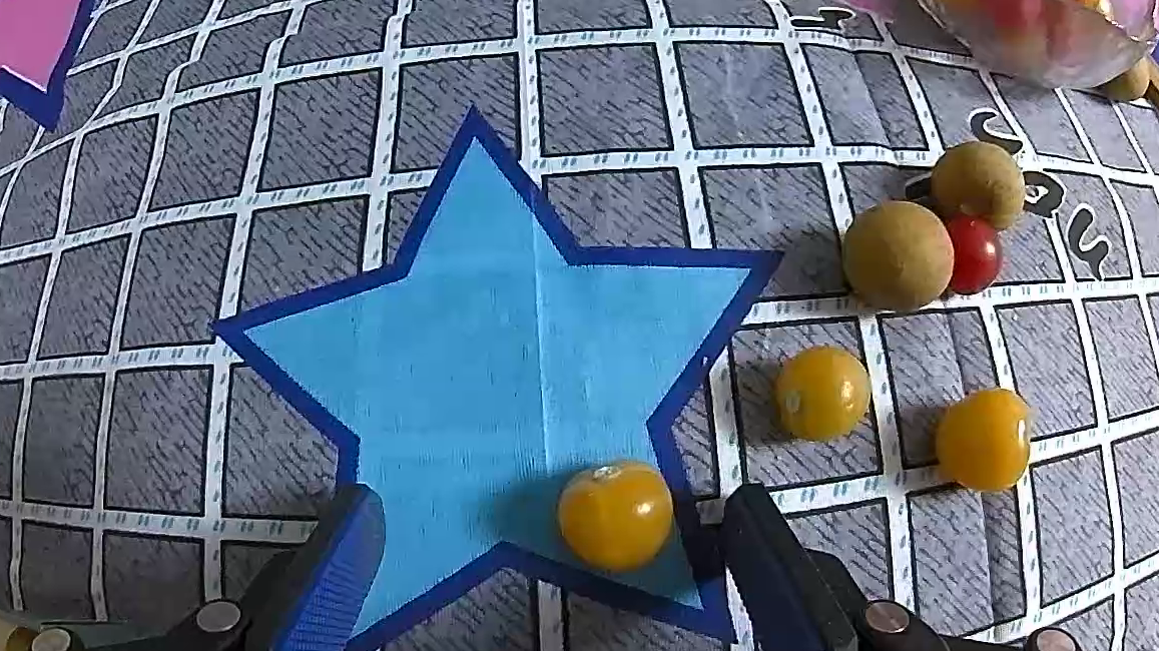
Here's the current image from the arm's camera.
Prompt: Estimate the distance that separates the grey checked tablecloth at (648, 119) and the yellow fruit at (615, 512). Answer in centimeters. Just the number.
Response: 10.1

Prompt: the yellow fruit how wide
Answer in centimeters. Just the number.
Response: 2.1

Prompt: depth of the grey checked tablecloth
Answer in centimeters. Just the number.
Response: 15.5

